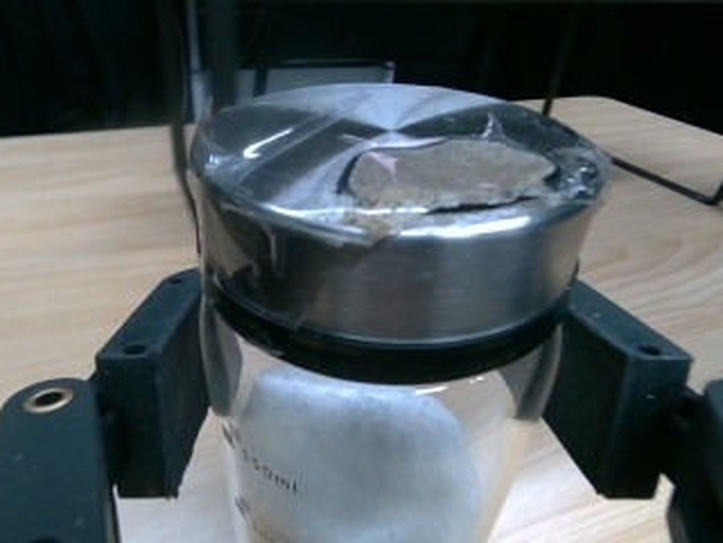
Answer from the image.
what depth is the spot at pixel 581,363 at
8.7cm.
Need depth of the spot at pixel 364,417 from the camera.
6.6cm.
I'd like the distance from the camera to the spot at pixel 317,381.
6.5cm.
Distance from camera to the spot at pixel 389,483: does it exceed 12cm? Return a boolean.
False
